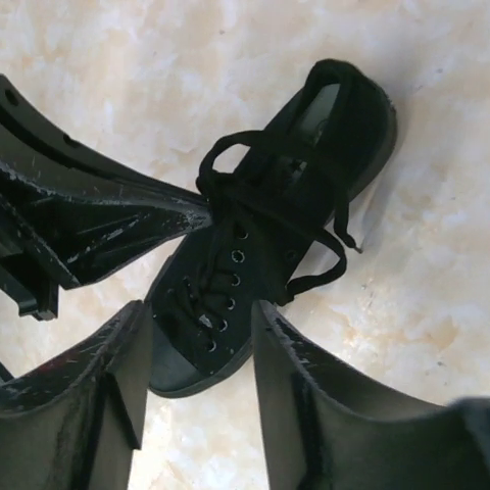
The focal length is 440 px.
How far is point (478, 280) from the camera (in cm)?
23.9
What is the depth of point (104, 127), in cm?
39.2
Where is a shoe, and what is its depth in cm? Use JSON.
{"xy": [320, 152], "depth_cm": 22.4}
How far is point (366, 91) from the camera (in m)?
0.22
